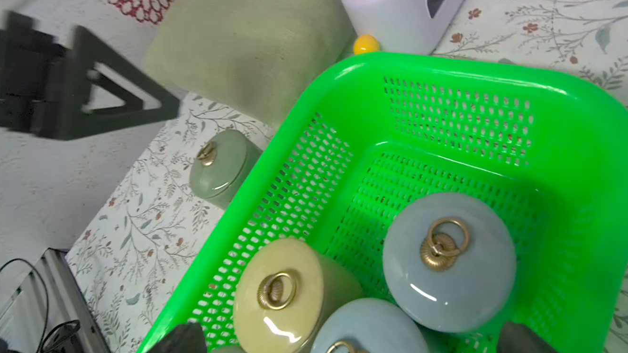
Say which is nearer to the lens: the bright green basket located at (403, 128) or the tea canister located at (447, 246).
tea canister
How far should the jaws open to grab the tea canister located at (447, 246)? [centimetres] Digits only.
7.8
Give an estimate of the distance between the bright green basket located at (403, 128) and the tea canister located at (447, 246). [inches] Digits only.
6.7
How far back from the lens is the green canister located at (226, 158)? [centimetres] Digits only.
34.6
